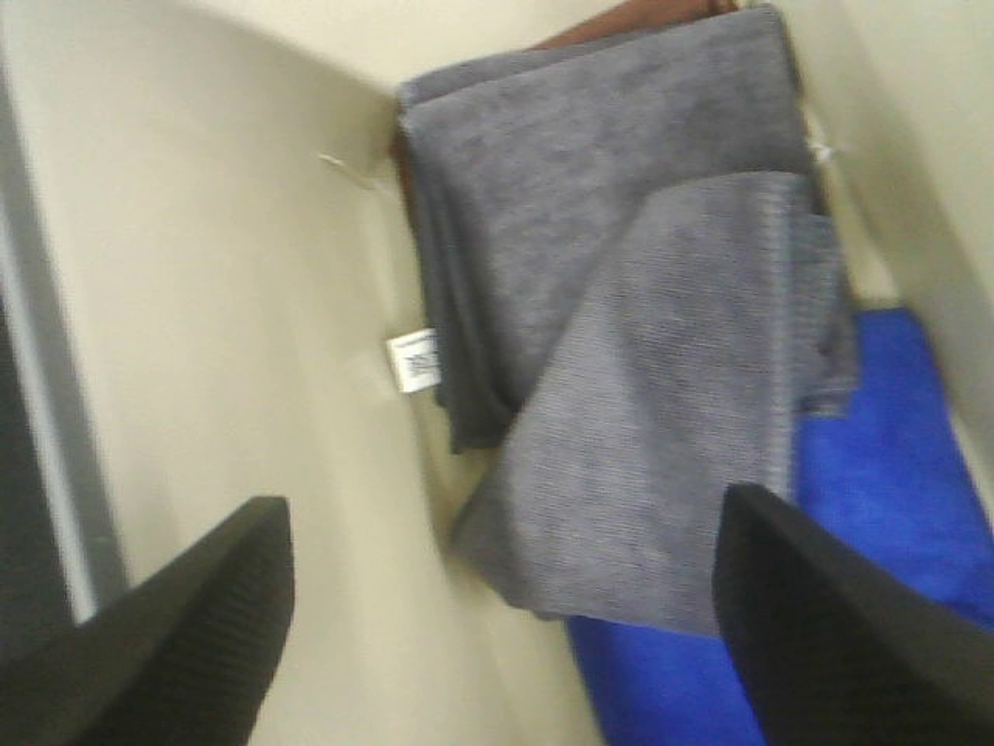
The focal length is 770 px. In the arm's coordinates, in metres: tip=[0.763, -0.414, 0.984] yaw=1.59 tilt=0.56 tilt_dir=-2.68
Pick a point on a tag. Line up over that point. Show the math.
Tag: at (413, 358)
Where the gripper would land: (613, 492)
Gap right in the picture ~ -0.095 m
Gap up in the picture ~ 0.059 m
Picture right, in the arm's axes = (cos(yaw), sin(yaw)) = (cos(1.59), sin(1.59)) = (-0.019, 1.000)
Picture up, in the arm's axes = (-sin(yaw), cos(yaw)) = (-1.000, -0.019)
Move = gap right * picture right + gap up * picture up = -0.095 * (-0.019, 1.000) + 0.059 * (-1.000, -0.019) = (-0.057, -0.096) m
Goal = tip + move = (0.763, -0.414) + (-0.057, -0.096) = (0.706, -0.510) m
Distance to move = sqrt((-0.057)**2 + (-0.096)**2) = 0.112 m
Lined up already (within 0.02 m)? 0.112 >= 0.02, so no
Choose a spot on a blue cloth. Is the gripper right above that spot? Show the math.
Blue cloth: at (870, 513)
Where the gripper would land: (613, 492)
Gap right in the picture ~ 0.097 m
Gap up in the picture ~ -0.008 m
Picture right, in the arm's axes = (cos(yaw), sin(yaw)) = (cos(1.59), sin(1.59)) = (-0.019, 1.000)
Picture up, in the arm's axes = (-sin(yaw), cos(yaw)) = (-1.000, -0.019)
Move = gap right * picture right + gap up * picture up = 0.097 * (-0.019, 1.000) + (-0.008) * (-1.000, -0.019) = (0.006, 0.097) m
Goal = tip + move = (0.763, -0.414) + (0.006, 0.097) = (0.769, -0.317) m
Distance to move = sqrt(0.006**2 + 0.097**2) = 0.097 m
Lined up (within 0.02 m)? 0.097 >= 0.02, so no
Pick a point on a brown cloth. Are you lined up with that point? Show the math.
Brown cloth: at (622, 24)
Where the gripper would land: (613, 492)
Gap right in the picture ~ 0.005 m
Gap up in the picture ~ 0.208 m
Picture right, in the arm's axes = (cos(yaw), sin(yaw)) = (cos(1.59), sin(1.59)) = (-0.019, 1.000)
Picture up, in the arm's axes = (-sin(yaw), cos(yaw)) = (-1.000, -0.019)
Move = gap right * picture right + gap up * picture up = 0.005 * (-0.019, 1.000) + 0.208 * (-1.000, -0.019) = (-0.208, 0.001) m
Goal = tip + move = (0.763, -0.414) + (-0.208, 0.001) = (0.555, -0.413) m
Distance to move = sqrt((-0.208)**2 + 0.001**2) = 0.208 m
Lined up (within 0.02 m)? 0.208 >= 0.02, so no
